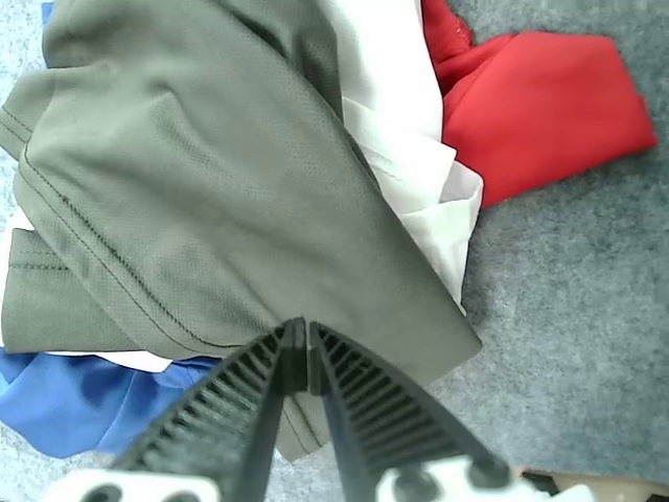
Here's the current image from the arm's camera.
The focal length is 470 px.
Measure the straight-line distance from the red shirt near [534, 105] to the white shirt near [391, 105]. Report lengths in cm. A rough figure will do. around 6 centimetres
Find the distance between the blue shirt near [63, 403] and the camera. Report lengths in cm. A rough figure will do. around 22 centimetres
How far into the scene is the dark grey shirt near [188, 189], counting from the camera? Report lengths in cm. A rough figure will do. around 19 centimetres
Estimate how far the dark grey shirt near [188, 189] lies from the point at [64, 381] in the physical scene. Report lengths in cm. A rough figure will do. around 11 centimetres
